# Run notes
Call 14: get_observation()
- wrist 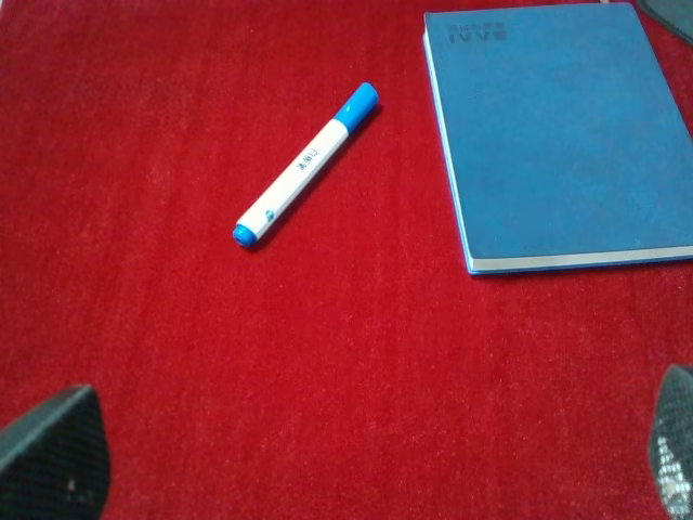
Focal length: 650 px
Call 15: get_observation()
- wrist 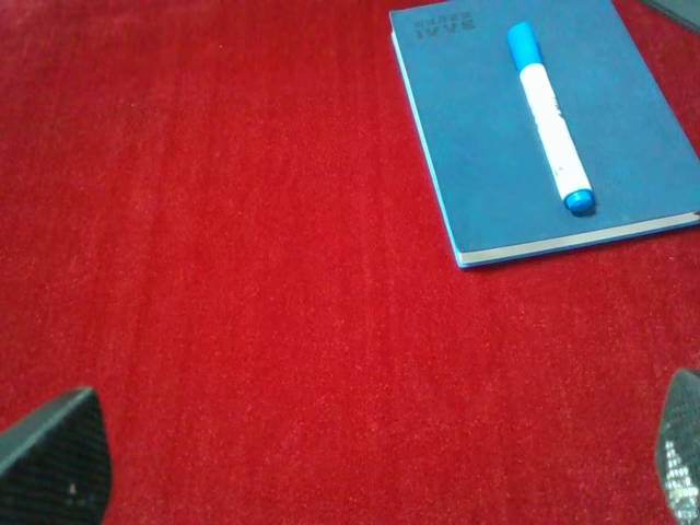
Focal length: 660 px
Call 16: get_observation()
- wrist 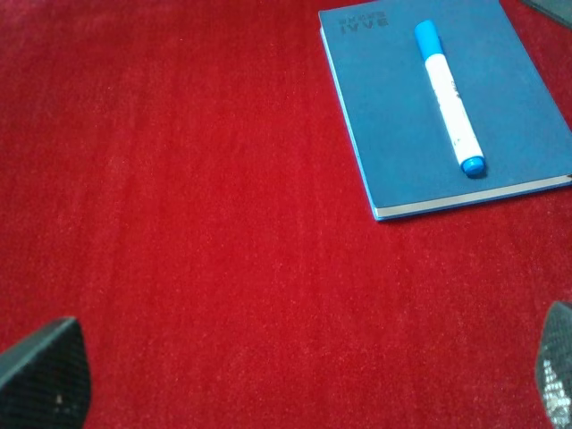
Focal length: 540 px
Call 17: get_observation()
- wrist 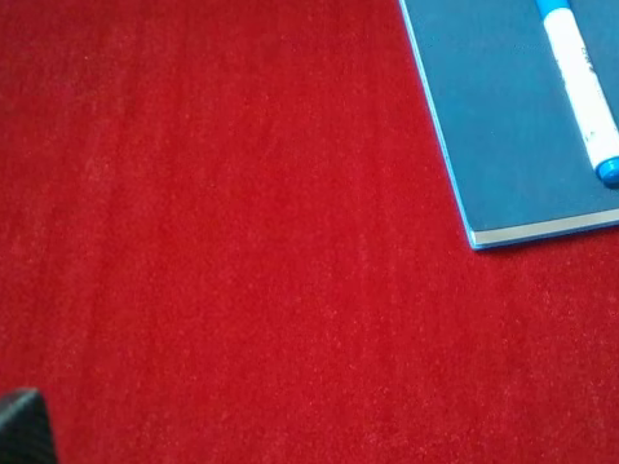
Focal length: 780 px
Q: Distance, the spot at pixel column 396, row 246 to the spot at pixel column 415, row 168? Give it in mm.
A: 48
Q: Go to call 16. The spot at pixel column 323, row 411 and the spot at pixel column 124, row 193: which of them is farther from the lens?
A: spot at pixel column 124, row 193
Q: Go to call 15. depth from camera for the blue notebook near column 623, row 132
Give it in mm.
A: 408
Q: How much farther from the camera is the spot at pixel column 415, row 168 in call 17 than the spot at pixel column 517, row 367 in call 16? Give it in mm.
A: 307
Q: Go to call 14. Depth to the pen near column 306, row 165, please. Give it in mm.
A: 407
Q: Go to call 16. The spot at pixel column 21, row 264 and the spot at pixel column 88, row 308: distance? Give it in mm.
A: 65
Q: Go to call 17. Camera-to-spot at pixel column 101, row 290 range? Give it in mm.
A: 394
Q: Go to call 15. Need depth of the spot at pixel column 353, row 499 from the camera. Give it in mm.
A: 328
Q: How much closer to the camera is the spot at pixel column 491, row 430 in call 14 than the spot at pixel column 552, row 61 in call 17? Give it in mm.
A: 75
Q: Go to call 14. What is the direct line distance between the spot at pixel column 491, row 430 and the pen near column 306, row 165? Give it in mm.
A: 190
